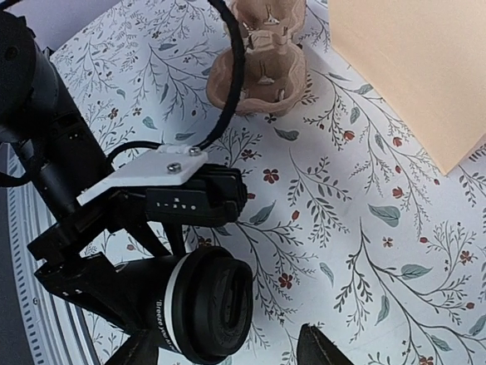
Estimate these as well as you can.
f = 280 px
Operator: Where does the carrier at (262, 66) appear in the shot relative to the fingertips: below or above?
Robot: Above.
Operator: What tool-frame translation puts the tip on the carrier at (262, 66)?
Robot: Right: 1.9 inches; up: 3.8 inches; forward: 10.9 inches.
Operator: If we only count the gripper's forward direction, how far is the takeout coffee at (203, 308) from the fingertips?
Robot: 2.2 inches.
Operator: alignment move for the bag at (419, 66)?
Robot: Right: 6.5 inches; up: 4.3 inches.
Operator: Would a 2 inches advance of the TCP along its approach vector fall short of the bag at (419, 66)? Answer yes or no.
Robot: Yes.
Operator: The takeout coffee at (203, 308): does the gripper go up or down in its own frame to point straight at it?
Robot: Down.
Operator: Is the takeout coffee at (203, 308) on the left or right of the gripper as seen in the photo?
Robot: Left.
